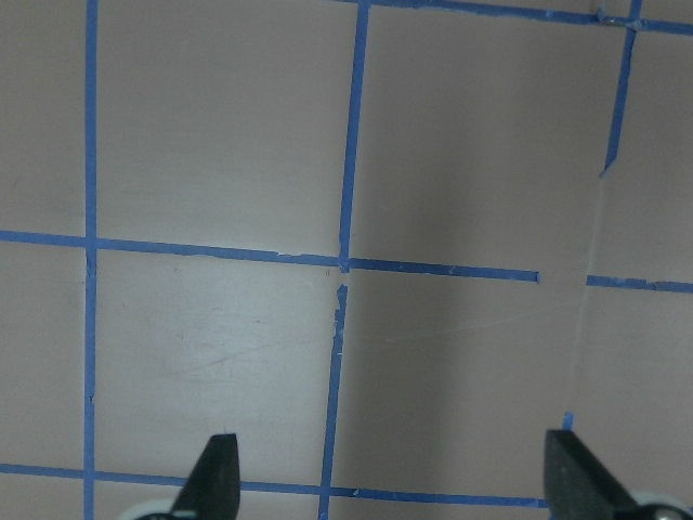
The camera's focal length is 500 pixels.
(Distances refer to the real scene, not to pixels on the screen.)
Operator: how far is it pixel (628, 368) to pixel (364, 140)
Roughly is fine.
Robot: About 35 centimetres, straight-line.
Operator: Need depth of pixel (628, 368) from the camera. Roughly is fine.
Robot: Roughly 51 centimetres from the viewpoint.
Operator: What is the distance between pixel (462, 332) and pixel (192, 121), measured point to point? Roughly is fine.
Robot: roughly 33 centimetres
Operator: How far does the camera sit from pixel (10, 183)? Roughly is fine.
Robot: 47 centimetres or so.
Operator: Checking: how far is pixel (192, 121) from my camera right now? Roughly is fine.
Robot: I'd estimate 46 centimetres.
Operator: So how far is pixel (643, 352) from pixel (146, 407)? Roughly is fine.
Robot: Around 50 centimetres.
